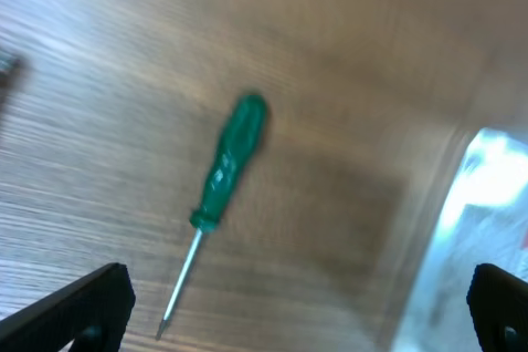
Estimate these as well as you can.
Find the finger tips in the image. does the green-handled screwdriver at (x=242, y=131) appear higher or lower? The green-handled screwdriver at (x=242, y=131) is higher in the image.
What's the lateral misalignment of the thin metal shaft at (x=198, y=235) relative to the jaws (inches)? 2.2 inches to the left, more or less.
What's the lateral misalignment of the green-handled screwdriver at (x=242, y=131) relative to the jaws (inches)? 1.2 inches to the left, more or less.
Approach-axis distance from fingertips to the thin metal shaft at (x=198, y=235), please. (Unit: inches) Estimated 3.3 inches.
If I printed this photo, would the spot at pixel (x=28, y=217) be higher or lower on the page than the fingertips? In the photo, the spot at pixel (x=28, y=217) appears higher than the fingertips.
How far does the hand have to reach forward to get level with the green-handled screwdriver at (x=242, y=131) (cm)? 9.7 centimeters from the fingertips.
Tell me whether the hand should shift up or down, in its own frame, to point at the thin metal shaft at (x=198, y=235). Move the gripper down.
